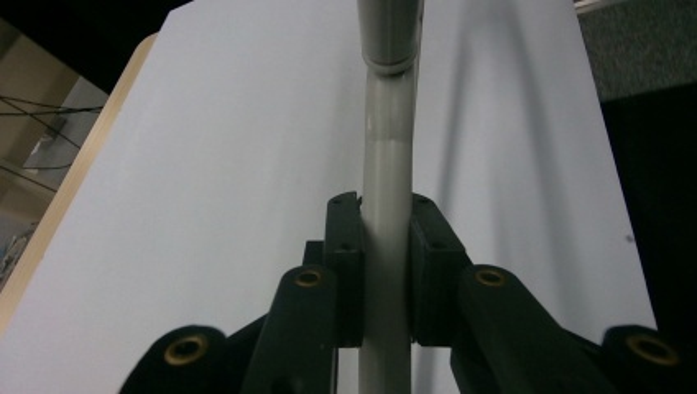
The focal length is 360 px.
How far back from the lens is the bar in cm? A rough figure will do.
About 9 centimeters.
Taking depth into account, what's the distance between pixel x=86, y=161 and pixel x=318, y=125 in cm? A rough figure will do.
About 37 centimeters.
Is pixel x=306, y=294 nearer than 10 centimeters to the camera or not? (yes/no)
Yes.
